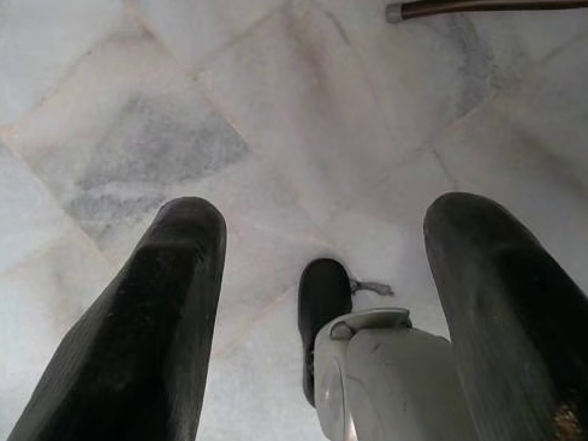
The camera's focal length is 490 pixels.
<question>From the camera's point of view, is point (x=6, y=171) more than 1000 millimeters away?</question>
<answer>No.</answer>
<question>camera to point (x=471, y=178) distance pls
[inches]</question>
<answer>26 inches from the camera.</answer>
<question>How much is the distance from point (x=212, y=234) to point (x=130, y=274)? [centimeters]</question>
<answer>Estimated: 2 centimeters.</answer>
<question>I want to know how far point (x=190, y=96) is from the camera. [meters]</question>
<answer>Its depth is about 0.67 meters.</answer>
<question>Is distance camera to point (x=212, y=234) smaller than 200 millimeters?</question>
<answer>Yes.</answer>
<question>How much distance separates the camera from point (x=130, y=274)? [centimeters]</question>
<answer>It's about 7 centimeters away.</answer>
